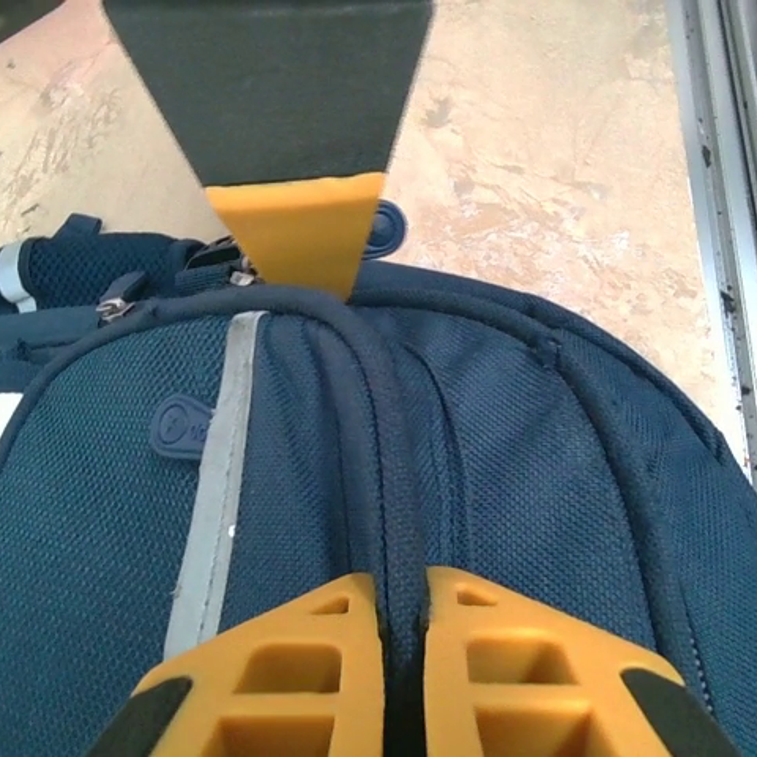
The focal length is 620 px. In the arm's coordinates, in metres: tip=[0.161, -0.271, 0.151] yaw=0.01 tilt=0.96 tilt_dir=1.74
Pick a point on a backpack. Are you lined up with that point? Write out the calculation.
Backpack: at (178, 448)
Going straight down, the gripper lands at: (498, 663)
Error right in the image: about -0.049 m
Error up in the image: about 0.031 m
Image right, in the arm's axes = (cos(yaw), sin(yaw)) = (cos(0.01), sin(0.01)) = (1.000, 0.010)
Image up, in the arm's axes = (-sin(yaw), cos(yaw)) = (-0.010, 1.000)
Move = error right * image right + error up * image up = -0.049 * (1.000, 0.010) + 0.031 * (-0.010, 1.000) = (-0.049, 0.031) m
Target = tip + move = (0.161, -0.271) + (-0.049, 0.031) = (0.112, -0.240) m
Length of the move = sqrt((-0.049)^2 + 0.031^2) = 0.058 m
Lined up (within 0.02 m)? 0.058 >= 0.02, so no
